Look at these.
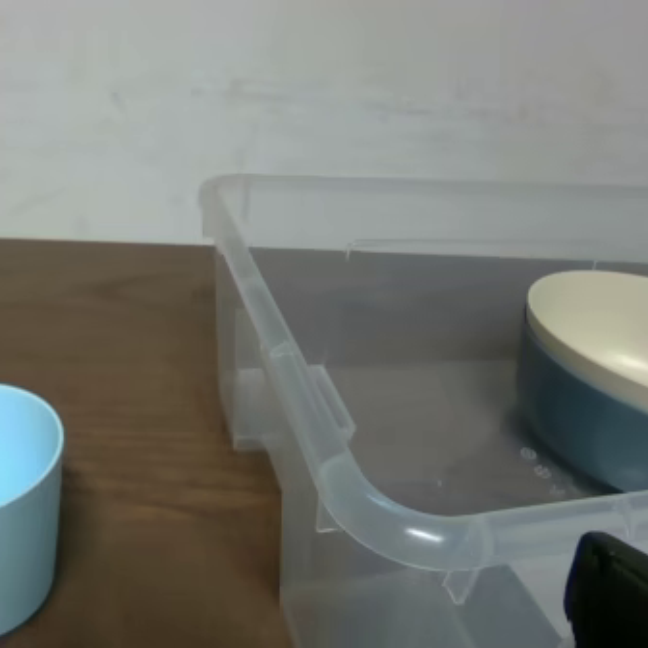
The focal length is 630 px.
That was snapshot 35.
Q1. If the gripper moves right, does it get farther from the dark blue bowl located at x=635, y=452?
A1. No

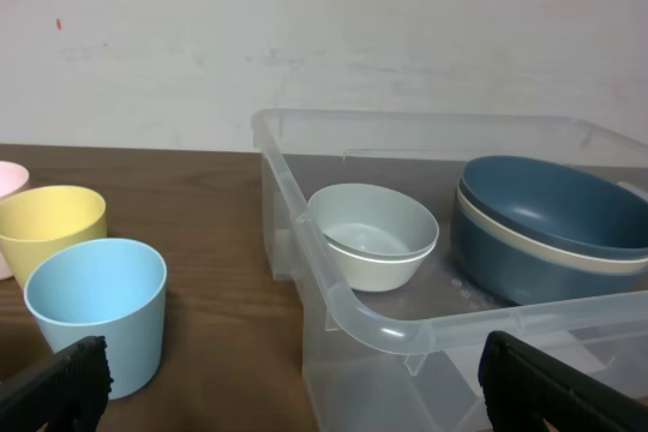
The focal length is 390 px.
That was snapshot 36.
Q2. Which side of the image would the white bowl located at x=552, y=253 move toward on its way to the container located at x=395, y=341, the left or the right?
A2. Left

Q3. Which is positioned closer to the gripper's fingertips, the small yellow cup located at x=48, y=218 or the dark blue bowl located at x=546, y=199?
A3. The small yellow cup

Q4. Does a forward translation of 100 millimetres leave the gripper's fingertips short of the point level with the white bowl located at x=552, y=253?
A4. Yes

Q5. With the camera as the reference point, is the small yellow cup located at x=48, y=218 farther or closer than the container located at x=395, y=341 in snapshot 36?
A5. Farther

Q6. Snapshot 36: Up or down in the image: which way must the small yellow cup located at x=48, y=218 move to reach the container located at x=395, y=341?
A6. Down

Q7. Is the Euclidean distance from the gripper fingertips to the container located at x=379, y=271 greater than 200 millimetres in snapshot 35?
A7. Yes

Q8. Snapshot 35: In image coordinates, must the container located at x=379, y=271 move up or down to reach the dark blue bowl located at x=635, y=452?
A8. Down

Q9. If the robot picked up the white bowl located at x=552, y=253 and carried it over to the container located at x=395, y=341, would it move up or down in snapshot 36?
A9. Down

